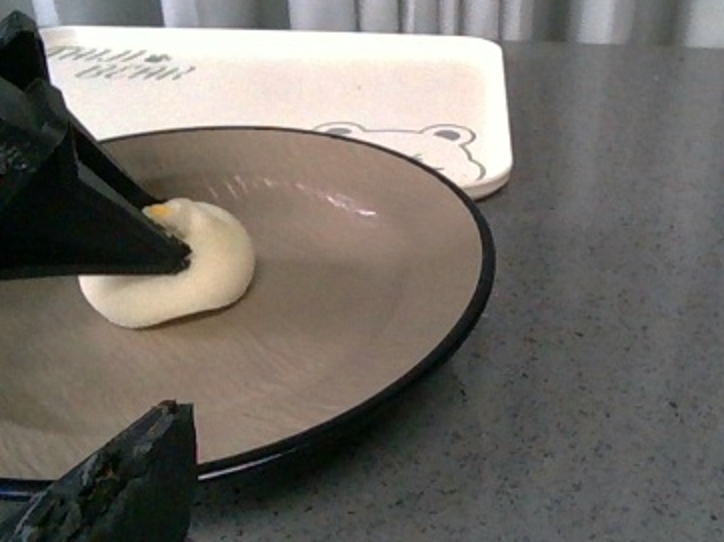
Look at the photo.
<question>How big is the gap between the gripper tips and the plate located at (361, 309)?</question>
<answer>20.2 cm</answer>
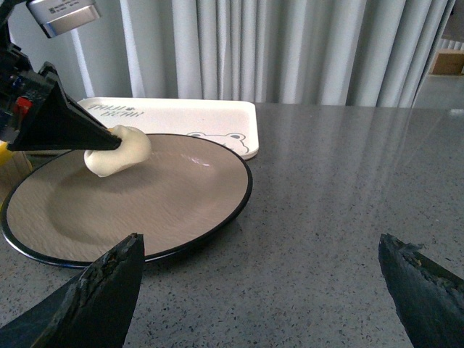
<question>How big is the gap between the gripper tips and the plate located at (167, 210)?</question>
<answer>20.6 cm</answer>
